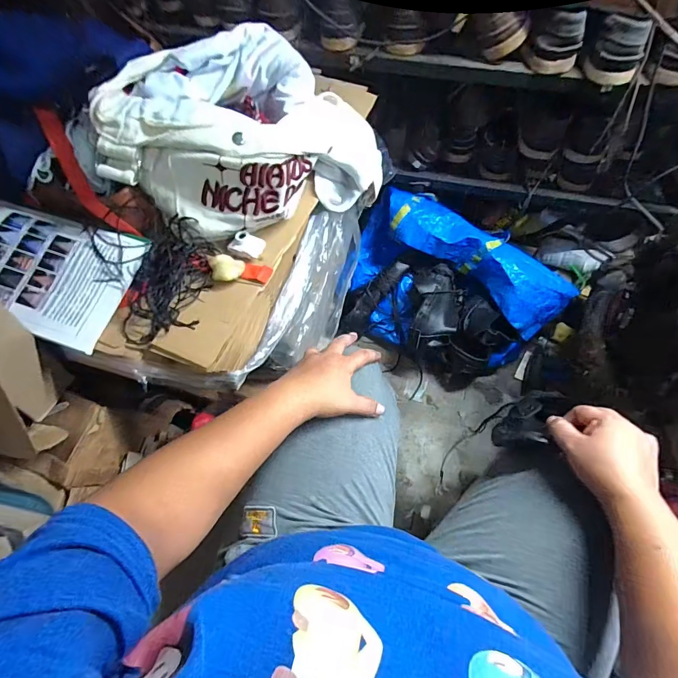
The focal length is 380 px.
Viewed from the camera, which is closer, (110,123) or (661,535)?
(661,535)

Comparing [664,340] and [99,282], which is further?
[664,340]

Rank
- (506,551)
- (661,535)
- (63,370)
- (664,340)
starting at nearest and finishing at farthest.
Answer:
(661,535), (506,551), (63,370), (664,340)

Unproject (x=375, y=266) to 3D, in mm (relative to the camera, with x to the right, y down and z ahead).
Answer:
(88, -175, 917)

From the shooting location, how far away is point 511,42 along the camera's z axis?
573 mm

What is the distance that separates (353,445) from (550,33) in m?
0.650

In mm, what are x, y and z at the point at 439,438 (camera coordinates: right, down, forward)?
(224, 221, 837)

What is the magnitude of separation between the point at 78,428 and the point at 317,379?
34.4 cm

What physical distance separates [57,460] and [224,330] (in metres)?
0.290

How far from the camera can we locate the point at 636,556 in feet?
1.044

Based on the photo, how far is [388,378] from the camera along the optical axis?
0.897m

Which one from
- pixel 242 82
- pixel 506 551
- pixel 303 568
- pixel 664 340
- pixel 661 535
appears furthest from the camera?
pixel 664 340

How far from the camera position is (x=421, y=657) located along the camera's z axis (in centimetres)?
19.4

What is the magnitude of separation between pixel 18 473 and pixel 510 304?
0.853m

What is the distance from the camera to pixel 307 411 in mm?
397

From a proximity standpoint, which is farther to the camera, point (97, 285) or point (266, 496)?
point (97, 285)

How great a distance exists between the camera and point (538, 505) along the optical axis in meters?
0.399

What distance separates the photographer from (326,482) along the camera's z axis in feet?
1.384

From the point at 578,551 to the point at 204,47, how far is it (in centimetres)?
69.0

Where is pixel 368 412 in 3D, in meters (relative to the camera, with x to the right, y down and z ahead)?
(0.035, 0.088, 0.452)

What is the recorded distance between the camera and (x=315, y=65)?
686 millimetres

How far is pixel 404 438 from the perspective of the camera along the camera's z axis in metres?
0.840

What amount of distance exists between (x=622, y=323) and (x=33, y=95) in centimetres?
86.6
